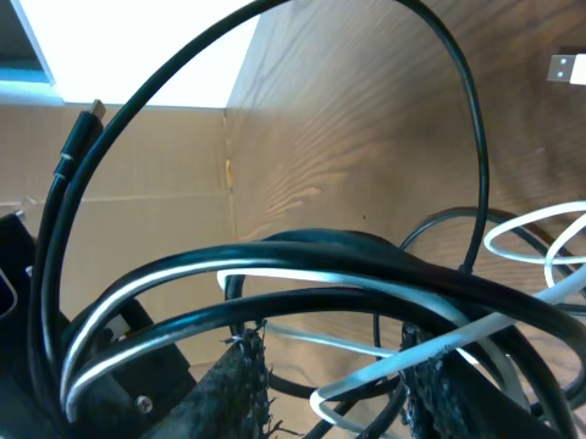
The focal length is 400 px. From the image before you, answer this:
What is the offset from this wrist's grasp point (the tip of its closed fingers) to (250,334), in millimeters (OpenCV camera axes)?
(-16, -8, -5)

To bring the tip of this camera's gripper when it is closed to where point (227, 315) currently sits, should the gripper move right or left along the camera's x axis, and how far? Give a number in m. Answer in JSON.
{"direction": "left", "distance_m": 0.020}

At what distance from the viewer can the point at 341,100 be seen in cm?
41.2

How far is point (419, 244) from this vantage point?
1.001 ft

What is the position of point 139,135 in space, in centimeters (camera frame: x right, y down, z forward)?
(-34.5, -18.9, 91.9)

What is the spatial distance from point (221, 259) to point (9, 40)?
2.936ft

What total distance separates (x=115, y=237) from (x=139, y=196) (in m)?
0.10

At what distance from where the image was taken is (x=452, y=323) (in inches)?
3.18

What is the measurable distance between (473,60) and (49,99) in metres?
0.91

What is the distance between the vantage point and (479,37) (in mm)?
235

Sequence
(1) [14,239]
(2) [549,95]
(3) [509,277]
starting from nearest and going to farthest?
(1) [14,239] → (2) [549,95] → (3) [509,277]

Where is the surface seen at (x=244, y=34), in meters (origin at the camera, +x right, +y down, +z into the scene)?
(-0.086, -0.336, 0.723)

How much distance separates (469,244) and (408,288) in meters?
0.20

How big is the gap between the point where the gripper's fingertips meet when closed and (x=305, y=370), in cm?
50.4

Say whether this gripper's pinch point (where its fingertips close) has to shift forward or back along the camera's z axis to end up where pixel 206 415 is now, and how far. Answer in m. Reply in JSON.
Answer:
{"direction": "back", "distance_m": 0.034}

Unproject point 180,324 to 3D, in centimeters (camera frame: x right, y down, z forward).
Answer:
(-2.5, 2.3, 8.9)

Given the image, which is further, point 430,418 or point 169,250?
point 169,250

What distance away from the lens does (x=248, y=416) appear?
76 mm

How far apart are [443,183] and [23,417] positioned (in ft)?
0.84

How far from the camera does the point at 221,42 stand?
0.74m

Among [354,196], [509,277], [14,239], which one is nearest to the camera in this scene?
[14,239]

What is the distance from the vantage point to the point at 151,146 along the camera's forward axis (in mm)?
924

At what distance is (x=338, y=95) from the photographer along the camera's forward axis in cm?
41.4

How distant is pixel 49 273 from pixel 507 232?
0.734ft

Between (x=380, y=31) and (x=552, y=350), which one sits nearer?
(x=552, y=350)

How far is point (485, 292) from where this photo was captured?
0.245ft

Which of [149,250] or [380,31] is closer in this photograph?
[380,31]
